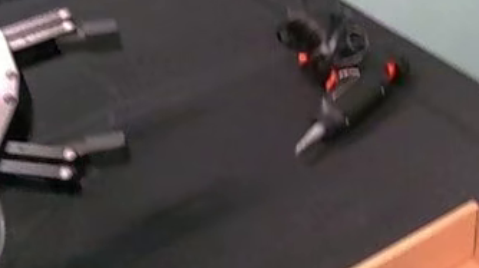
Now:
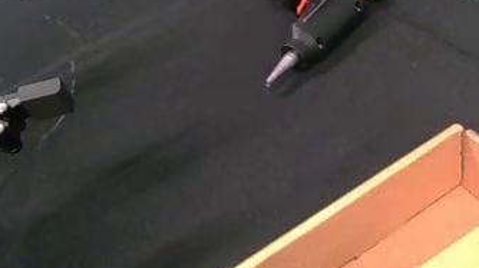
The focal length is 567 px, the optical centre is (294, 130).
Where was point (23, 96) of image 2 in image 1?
[91, 146]
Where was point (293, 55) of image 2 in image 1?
[321, 127]
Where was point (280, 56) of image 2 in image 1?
[308, 127]
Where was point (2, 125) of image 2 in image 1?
[70, 171]
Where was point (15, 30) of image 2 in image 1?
[58, 81]
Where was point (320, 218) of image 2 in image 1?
out of view
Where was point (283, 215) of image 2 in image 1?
out of view
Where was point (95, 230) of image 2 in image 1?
out of view
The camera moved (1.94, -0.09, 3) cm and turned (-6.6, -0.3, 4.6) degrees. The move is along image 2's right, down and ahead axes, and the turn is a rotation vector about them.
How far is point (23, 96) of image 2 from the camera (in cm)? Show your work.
In image 1: (91, 146)
Lens distortion: small
With the camera's turn undone = (91, 146) rotated by (6.6, 0.3, -4.6) degrees = (93, 97)
Parallax in x = 93 − 23 = 70 px
Pixels from centre = 93 − 294 = -201 px
Depth = (focal length × move right − pixels from centre × move ahead) / parallax = (567 × 1.94 − (-201) × 3) / 70 = (1099.98 − (-603)) / 70 = 1702.98 / 70 = 24.3 cm
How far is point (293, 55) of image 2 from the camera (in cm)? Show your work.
In image 1: (321, 127)
Lens distortion: small
With the camera's turn undone = (321, 127) rotated by (6.6, 0.3, -4.6) degrees = (321, 59)
Parallax in x = 321 − 293 = 28 px
Pixels from centre = 321 − 294 = 27 px
Depth = (focal length × move right − pixels from centre × move ahead) / parallax = (567 × 1.94 − 27 × 3) / 28 = (1099.98 − 81) / 28 = 1018.98 / 28 = 36.4 cm
